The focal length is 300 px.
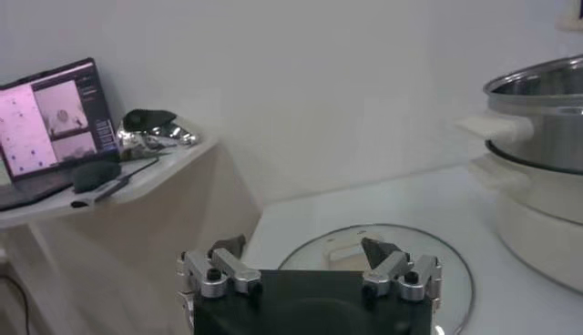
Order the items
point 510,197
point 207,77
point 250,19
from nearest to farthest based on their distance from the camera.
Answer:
1. point 510,197
2. point 250,19
3. point 207,77

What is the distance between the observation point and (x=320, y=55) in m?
0.65

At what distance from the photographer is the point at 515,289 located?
349 millimetres

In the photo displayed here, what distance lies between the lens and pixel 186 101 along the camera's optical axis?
0.71m

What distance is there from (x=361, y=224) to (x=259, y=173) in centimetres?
30.0

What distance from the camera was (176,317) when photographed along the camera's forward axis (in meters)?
0.94

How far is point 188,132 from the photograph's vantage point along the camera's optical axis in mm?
666

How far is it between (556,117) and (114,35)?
2.655 ft

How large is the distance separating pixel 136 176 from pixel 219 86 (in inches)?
11.68

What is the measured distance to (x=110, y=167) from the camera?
1.711 ft

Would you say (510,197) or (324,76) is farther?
(324,76)

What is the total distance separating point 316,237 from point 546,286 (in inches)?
13.17

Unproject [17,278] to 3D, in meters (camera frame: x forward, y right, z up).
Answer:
(0.858, -0.794, -0.316)

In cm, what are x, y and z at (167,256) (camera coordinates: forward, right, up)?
(86.4, -36.4, -25.4)

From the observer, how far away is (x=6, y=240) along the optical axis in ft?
2.68

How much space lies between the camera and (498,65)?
62.2 cm

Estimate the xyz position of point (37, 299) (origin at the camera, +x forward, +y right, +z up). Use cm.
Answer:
(85.1, -73.2, -37.6)

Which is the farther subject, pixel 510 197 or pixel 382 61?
pixel 382 61

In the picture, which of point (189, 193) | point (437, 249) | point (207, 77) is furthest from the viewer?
point (189, 193)

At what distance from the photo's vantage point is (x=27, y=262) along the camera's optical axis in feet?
2.79

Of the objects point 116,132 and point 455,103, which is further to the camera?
point 116,132

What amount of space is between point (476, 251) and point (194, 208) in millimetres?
652

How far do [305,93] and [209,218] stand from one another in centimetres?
41.7
